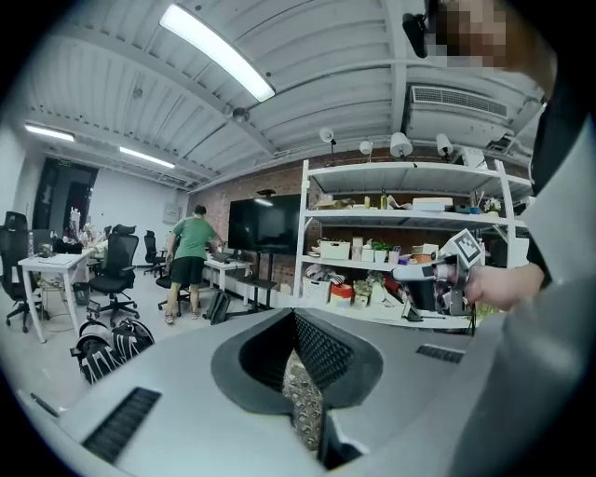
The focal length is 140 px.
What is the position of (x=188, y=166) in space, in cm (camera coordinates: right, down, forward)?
(-256.7, -175.5, 265.9)

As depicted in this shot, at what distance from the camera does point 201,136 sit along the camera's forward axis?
6.223 feet

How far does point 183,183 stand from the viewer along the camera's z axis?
140.30 inches

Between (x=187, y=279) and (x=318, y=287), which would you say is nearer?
(x=318, y=287)

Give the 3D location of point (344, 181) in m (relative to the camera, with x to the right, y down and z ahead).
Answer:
(0.533, -0.642, 1.436)

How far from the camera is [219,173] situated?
3.466 meters

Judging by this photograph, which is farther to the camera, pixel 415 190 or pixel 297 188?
pixel 297 188

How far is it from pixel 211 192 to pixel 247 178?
4.570ft

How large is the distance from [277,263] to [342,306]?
1.315 m

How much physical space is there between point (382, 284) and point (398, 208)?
2.365ft

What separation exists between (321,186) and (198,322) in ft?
7.861

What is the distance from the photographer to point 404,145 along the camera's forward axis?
95.1 cm

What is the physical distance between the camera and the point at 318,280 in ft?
3.938

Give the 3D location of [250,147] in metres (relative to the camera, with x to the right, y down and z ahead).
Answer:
(-0.869, -1.786, 2.379)

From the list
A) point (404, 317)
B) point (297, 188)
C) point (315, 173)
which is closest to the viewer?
point (404, 317)

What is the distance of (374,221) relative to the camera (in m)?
1.327

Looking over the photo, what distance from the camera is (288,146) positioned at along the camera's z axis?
7.776 feet

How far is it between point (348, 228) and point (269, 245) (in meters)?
1.021

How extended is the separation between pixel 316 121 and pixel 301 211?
5.017 ft

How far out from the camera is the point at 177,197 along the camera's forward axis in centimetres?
366.2

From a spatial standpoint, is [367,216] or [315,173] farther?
[315,173]

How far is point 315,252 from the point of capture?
1.260 m

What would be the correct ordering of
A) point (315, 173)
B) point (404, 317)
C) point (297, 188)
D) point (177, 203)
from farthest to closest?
point (177, 203), point (297, 188), point (315, 173), point (404, 317)
